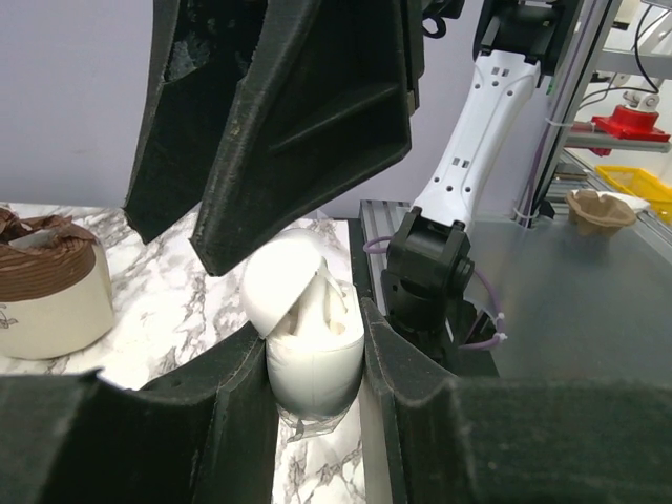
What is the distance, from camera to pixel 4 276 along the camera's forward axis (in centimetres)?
36.1

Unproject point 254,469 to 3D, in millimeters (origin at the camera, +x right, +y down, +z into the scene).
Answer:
(-17, 44, 84)

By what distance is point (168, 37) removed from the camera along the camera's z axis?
127mm

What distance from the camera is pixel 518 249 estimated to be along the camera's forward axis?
67.5 centimetres

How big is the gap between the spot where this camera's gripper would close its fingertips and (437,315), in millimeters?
348

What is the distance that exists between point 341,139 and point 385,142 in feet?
0.055

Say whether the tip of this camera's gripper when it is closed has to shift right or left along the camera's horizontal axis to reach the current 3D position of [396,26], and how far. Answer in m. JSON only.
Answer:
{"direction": "right", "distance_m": 0.023}

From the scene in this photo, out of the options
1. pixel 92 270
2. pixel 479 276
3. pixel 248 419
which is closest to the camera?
pixel 248 419

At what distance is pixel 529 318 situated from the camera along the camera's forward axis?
539 mm

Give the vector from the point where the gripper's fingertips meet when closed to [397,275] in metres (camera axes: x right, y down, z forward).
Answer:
(0.069, 0.001, 0.295)

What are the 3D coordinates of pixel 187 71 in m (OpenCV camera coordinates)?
(-0.049, -0.060, 0.132)

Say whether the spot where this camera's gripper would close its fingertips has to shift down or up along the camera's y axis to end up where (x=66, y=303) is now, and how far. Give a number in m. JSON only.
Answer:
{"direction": "down", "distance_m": 0.028}

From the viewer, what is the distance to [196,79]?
5.31 inches

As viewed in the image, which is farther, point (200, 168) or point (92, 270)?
point (92, 270)

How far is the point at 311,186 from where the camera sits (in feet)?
0.435

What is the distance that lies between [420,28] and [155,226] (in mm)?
110

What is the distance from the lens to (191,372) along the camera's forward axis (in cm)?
8.3

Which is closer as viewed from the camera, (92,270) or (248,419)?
(248,419)

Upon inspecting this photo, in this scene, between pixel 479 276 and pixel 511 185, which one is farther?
pixel 511 185

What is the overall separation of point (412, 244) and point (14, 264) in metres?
0.368

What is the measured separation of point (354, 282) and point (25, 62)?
0.582 metres

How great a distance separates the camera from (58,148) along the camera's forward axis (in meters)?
0.677

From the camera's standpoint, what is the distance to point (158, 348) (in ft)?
1.495

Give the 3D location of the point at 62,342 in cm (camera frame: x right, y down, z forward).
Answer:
(-28.6, 8.9, 42.1)

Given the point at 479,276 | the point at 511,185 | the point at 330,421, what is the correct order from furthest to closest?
the point at 511,185 > the point at 479,276 > the point at 330,421

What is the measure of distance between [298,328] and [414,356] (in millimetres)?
27
